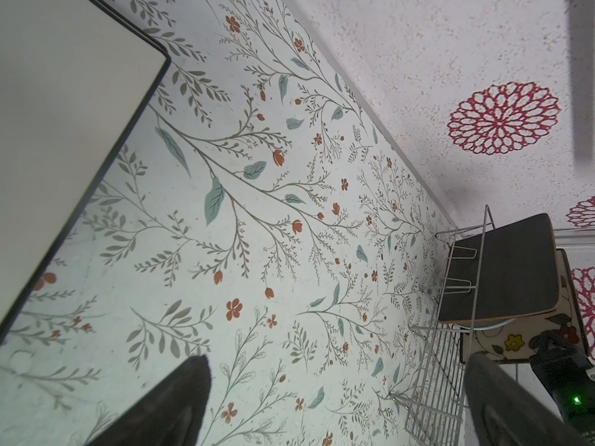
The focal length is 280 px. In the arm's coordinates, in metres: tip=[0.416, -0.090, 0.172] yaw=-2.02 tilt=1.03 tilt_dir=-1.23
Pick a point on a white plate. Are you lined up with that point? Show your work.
White plate: at (44, 131)
Spot straight below the gripper: (156, 319)
Gap right in the image ≈ -0.073 m
Gap up in the image ≈ 0.103 m
Image right, in the arm's axes = (cos(yaw), sin(yaw)) = (cos(-2.02), sin(-2.02)) = (-0.434, -0.901)
Image up, in the arm's axes = (-sin(yaw), cos(yaw)) = (0.901, -0.434)
Move = gap right · image right + gap up · image up = -0.073 · (-0.434, -0.901) + 0.103 · (0.901, -0.434) = (0.124, 0.021) m
Target = tip + move = (0.416, -0.090) + (0.124, 0.021) = (0.540, -0.069) m
Length of the move = √(0.124² + 0.021²) = 0.126 m
Lined up (within 0.02 m)? 0.126 ≥ 0.02, so no
